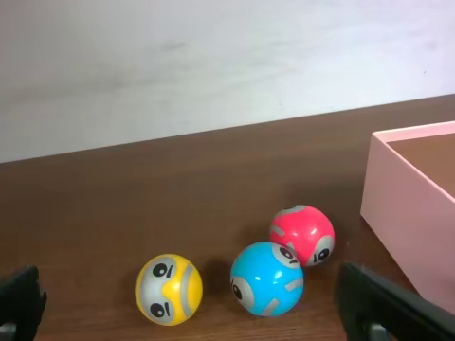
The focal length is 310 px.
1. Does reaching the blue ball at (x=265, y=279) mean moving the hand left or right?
I'd say right.
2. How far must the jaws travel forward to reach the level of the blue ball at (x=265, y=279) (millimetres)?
I'd say 102 mm.
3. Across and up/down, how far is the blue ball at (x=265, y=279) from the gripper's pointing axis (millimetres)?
Go 56 mm to the right and 104 mm down.
